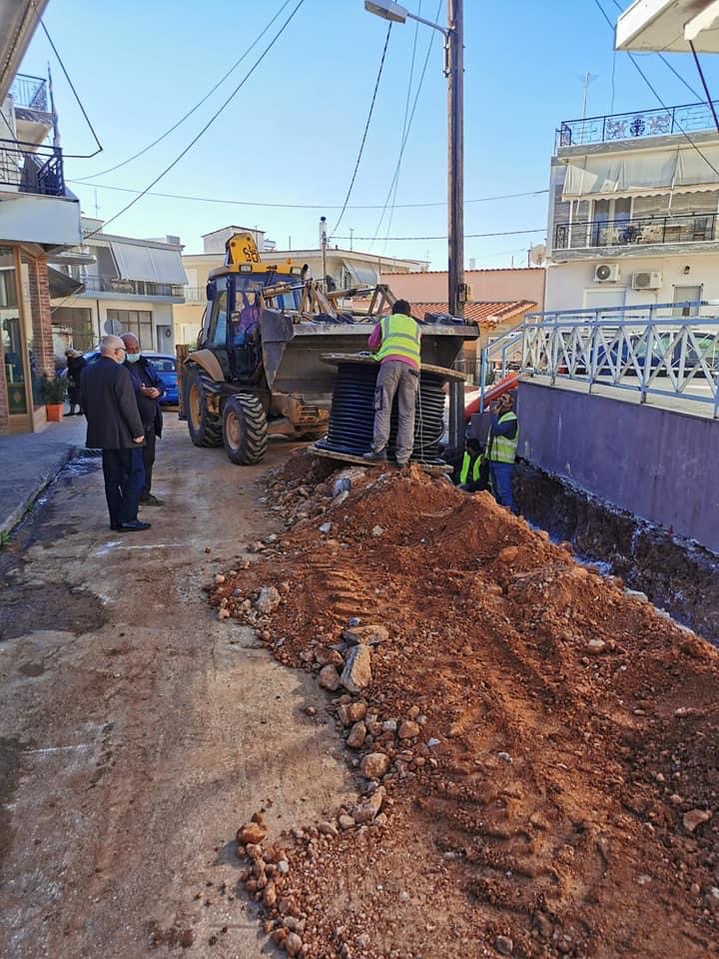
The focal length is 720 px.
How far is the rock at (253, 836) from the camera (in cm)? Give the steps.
Edge pixels: (235, 837), (266, 837)
Actual span ≈ 11.4 cm
Span in the image = 266 − 235 = 31 px
Depth = focal length × actual span ÷ span in the image = 720 × 11.4 ÷ 31 = 264.8 cm
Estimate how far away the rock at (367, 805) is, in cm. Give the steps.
Edge pixels: (384, 787), (356, 824)
Actual span ≈ 18.1 cm
Span in the image = √((384 − 356)² + (824 − 787)²) = 46 px
Depth = focal length × actual span ÷ span in the image = 720 × 18.1 ÷ 46 = 283.3 cm
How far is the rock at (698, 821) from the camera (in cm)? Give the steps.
Edge pixels: (684, 829), (709, 810)
Actual span ≈ 11.3 cm
Span in the image = √((709 − 684)² + (829 − 810)²) = 31 px
Depth = focal length × actual span ÷ span in the image = 720 × 11.3 ÷ 31 = 262.5 cm
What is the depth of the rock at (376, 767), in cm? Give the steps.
Edge pixels: (359, 766), (389, 765)
Actual span ≈ 12.4 cm
Span in the image = √((389 − 359)² + (766 − 765)²) = 30 px
Depth = focal length × actual span ÷ span in the image = 720 × 12.4 ÷ 30 = 297.6 cm
